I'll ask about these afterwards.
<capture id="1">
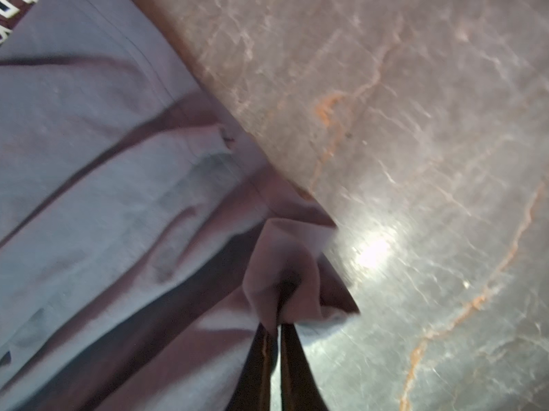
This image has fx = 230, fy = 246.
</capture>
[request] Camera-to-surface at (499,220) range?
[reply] 14.0 centimetres.
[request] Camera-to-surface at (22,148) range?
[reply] 13.3 centimetres.
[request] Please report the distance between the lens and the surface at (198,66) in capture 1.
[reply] 14.0 centimetres.
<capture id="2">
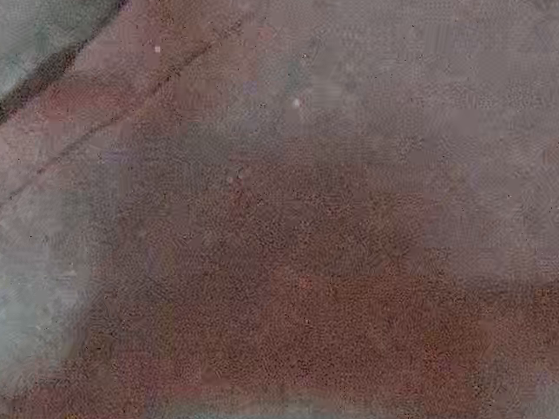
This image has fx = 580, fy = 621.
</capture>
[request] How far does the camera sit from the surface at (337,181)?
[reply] 9.9 centimetres.
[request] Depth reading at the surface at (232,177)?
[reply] 9.8 centimetres.
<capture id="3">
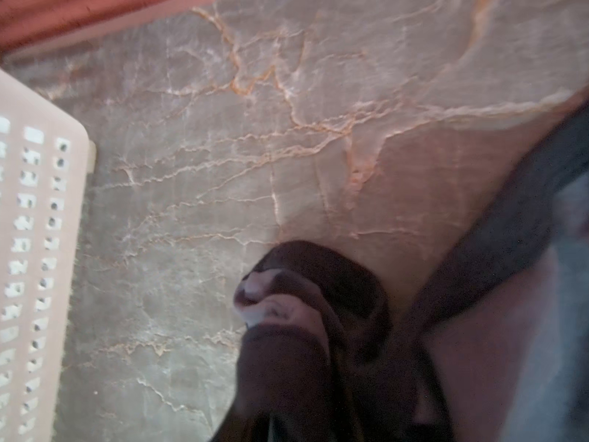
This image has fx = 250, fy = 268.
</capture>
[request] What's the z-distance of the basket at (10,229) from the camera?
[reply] 12.6 centimetres.
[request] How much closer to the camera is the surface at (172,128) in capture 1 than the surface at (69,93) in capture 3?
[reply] 4.9 centimetres.
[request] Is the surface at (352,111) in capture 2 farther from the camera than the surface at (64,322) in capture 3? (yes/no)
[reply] No.
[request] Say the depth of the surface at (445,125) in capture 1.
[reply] 13.5 centimetres.
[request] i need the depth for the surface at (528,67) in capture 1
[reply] 12.7 centimetres.
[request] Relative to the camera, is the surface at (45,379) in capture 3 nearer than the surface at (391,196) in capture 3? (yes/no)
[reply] No.
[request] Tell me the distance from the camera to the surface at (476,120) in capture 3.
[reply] 8.3 centimetres.
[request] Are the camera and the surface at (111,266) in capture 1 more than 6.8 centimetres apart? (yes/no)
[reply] Yes.
